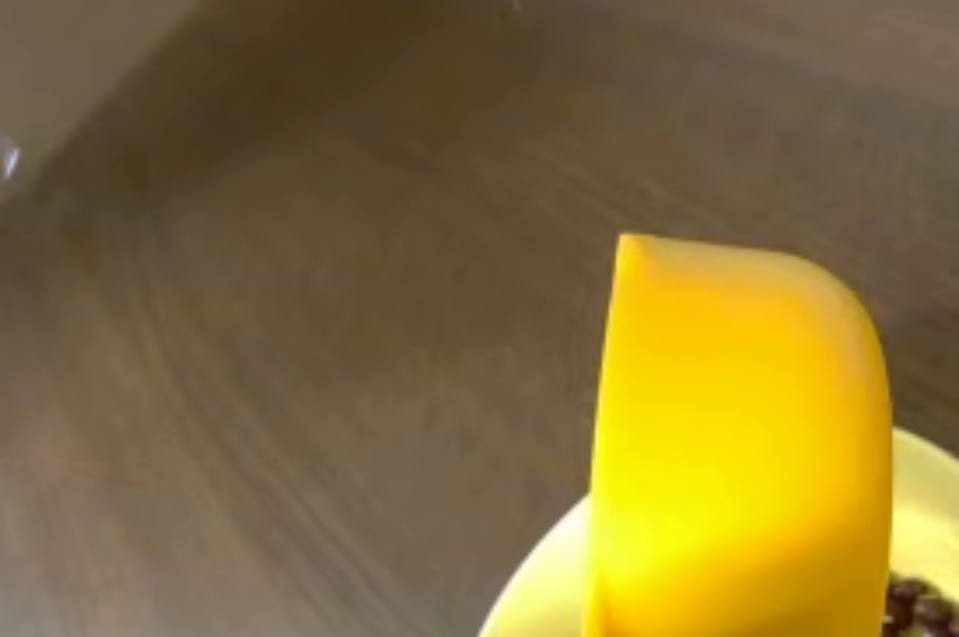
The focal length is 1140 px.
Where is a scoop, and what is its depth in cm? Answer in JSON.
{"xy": [740, 470], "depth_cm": 11.3}
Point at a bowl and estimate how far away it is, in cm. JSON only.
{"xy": [957, 540], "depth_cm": 21.4}
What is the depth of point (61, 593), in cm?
49.2
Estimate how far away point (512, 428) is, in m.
0.401
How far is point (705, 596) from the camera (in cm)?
11.0
